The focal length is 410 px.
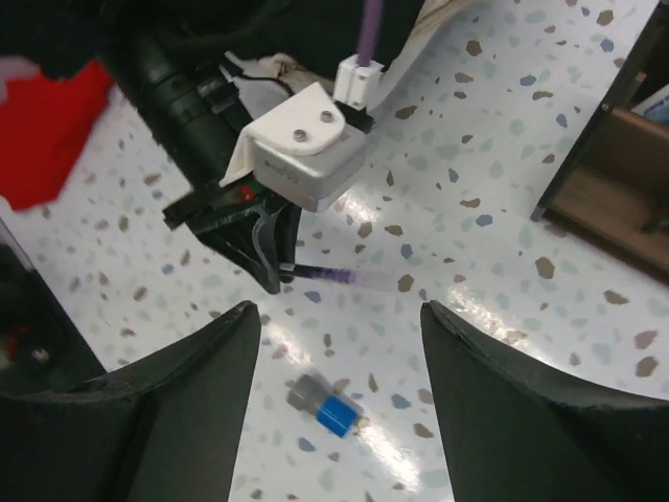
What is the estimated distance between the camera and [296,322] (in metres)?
0.433

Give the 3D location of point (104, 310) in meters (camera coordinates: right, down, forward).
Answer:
(-0.294, 0.065, 0.501)

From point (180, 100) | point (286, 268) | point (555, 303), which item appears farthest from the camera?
point (555, 303)

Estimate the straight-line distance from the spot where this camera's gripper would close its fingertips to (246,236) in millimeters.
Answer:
147

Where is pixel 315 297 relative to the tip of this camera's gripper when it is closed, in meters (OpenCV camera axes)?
(-0.028, 0.024, 0.284)

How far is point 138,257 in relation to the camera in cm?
50.4

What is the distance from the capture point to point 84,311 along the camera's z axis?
50.9 cm

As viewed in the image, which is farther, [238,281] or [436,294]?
[238,281]

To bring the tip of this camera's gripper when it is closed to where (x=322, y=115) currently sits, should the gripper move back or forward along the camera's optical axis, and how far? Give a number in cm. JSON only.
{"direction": "forward", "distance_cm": 3.8}

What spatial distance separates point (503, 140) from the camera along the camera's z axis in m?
0.417

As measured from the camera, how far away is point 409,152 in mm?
441

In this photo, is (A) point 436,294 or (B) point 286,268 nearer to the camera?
(B) point 286,268

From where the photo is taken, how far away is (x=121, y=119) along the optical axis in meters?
0.563

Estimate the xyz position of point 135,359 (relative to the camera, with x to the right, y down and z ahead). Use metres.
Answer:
(-0.241, 0.118, 0.474)

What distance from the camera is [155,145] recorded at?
1.760 ft

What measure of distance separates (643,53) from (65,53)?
0.338 m

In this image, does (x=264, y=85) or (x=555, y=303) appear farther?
(x=264, y=85)

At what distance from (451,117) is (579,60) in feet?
0.452

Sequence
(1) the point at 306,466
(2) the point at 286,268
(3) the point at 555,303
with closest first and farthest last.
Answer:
1. (2) the point at 286,268
2. (3) the point at 555,303
3. (1) the point at 306,466

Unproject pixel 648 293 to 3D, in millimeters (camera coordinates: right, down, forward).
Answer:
(266, 31, 354)

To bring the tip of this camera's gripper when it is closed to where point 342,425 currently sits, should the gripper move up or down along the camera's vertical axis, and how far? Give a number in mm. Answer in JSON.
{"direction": "down", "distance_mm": 133}

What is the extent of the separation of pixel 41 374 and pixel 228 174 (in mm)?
458

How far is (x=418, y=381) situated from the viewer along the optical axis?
389 mm

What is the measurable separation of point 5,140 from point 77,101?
12.6cm

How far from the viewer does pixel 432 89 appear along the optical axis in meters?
0.450

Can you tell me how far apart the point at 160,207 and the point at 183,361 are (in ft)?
1.555

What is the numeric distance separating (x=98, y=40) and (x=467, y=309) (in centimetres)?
34.3
